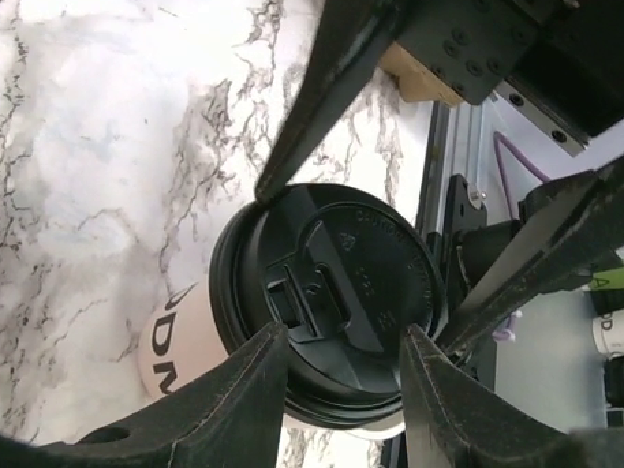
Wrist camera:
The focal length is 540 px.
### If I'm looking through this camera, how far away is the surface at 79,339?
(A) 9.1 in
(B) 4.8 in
A

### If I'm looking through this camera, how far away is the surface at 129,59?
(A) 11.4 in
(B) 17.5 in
A

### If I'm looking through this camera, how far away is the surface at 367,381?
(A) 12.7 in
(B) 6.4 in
B

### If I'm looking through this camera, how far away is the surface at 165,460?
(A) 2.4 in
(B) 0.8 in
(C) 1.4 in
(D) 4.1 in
A

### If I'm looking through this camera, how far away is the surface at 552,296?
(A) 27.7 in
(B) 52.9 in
A

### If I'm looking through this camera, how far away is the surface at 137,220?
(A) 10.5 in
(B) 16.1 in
A

